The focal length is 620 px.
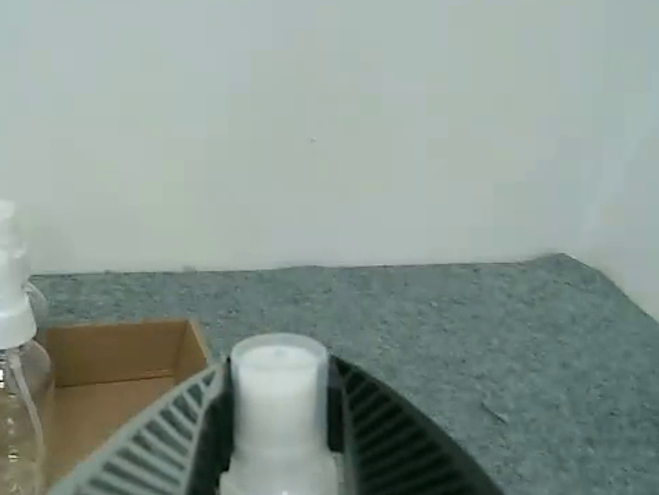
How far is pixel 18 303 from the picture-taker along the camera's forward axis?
0.888 feet

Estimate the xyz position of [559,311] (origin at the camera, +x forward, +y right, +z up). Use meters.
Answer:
(0.716, 0.263, -0.073)

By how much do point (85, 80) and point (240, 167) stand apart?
146 millimetres

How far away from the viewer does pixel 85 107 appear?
46.7cm

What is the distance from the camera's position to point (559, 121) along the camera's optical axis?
0.70m

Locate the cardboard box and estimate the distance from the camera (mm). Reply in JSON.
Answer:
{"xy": [84, 400], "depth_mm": 404}

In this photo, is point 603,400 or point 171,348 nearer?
point 171,348

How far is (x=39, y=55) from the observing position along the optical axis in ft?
1.42

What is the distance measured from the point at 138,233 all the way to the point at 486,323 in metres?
0.36

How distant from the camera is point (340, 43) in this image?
0.53m

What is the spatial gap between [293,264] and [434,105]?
0.21 m

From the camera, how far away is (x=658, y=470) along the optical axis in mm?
508

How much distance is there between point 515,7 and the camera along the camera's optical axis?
591mm

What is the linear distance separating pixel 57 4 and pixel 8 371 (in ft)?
0.86

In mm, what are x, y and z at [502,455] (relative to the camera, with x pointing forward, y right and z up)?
(472, 132, -159)

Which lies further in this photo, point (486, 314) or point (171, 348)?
point (486, 314)

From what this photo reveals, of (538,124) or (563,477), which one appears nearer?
(563,477)

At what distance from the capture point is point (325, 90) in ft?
1.80
